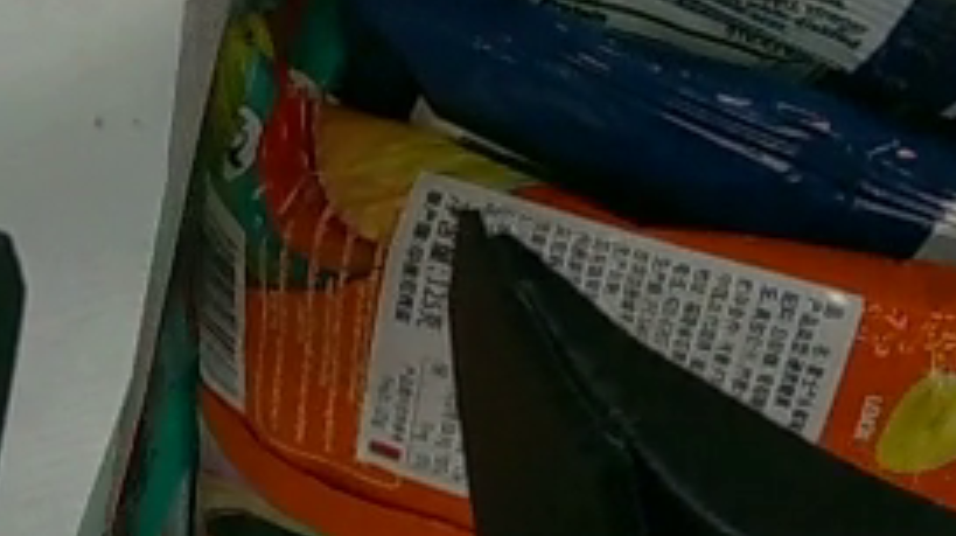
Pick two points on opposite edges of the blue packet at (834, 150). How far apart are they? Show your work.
Real size: about 2.0 cm
Endpoints: (803, 240), (852, 102)
Apparent size = sqrt((852 - 803)^2 + (240 - 102)^2) = 146 px
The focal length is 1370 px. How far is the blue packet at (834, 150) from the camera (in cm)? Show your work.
Distance from the camera = focal length * real size / apparent size = 1370 * 2.0 / 146 = 18.8 cm
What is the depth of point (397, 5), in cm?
19.5
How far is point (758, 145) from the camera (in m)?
0.18
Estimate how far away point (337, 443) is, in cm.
20.6
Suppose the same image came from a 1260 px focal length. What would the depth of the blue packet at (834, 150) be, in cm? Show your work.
Distance from the camera = focal length * real size / apparent size = 1260 * 2.0 / 146 = 17.3 cm
